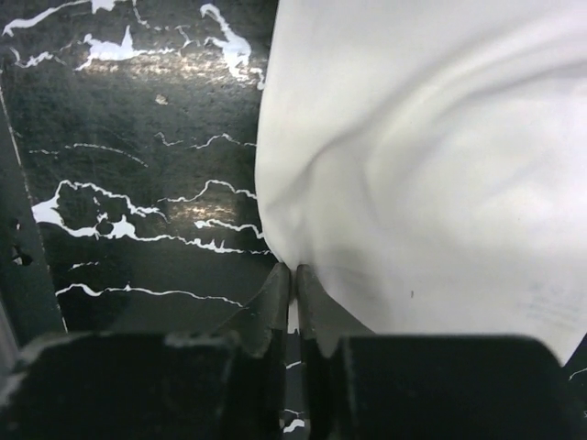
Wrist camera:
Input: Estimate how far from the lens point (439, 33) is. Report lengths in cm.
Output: 11.2
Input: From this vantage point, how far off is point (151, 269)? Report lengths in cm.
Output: 15.1
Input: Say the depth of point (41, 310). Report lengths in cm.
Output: 17.9
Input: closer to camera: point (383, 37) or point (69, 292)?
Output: point (383, 37)
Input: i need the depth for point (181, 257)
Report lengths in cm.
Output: 14.8
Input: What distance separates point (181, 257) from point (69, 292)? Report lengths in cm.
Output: 5.4
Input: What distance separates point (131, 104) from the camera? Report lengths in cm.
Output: 12.2
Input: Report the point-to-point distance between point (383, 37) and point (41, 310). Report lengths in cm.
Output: 19.8
